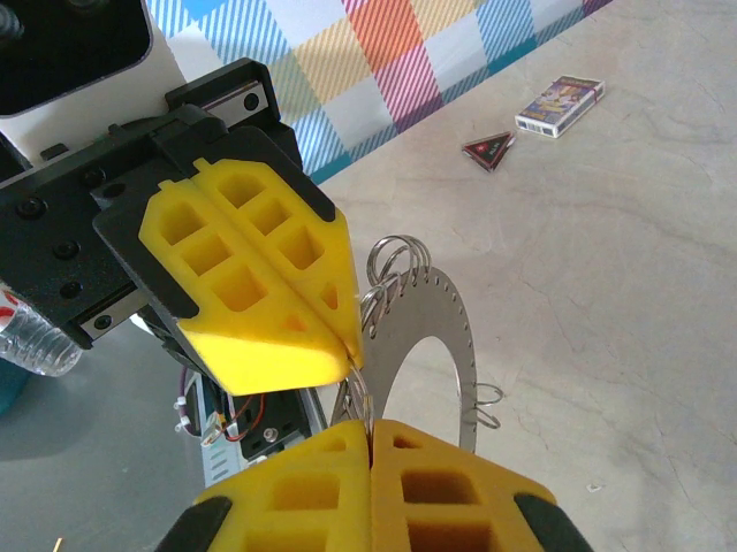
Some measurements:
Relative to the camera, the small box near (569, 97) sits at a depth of 21.0 inches.
